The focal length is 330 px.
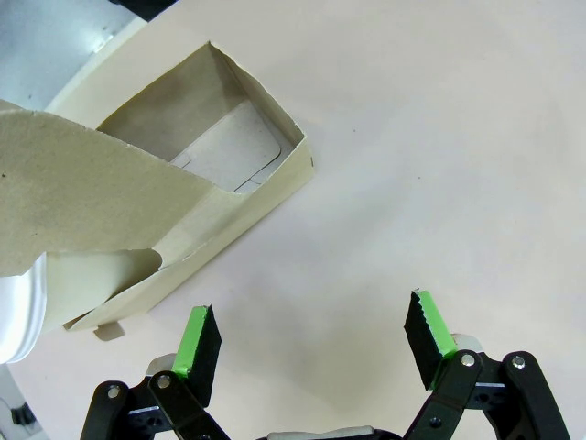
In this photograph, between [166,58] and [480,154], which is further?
[166,58]

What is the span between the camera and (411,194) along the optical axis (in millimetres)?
232

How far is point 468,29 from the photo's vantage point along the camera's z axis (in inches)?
9.06

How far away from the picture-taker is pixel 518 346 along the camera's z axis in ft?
0.693

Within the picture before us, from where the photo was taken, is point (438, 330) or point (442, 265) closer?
point (438, 330)

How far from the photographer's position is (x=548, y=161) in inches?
8.47

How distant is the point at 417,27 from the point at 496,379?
0.272 m

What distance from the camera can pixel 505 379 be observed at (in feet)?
0.252

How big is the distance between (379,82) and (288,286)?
17.2 cm

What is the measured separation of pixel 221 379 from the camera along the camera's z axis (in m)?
0.243

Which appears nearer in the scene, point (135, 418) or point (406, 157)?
point (135, 418)

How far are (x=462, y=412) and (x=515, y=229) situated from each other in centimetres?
20.6

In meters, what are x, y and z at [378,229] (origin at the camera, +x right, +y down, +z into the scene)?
(0.062, 0.003, 0.234)

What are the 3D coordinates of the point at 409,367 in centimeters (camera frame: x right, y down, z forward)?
(8.8, 10.7, 22.4)

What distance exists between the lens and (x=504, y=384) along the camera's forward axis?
7.7 centimetres

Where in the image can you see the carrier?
(91, 192)

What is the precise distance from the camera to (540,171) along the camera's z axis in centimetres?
21.6
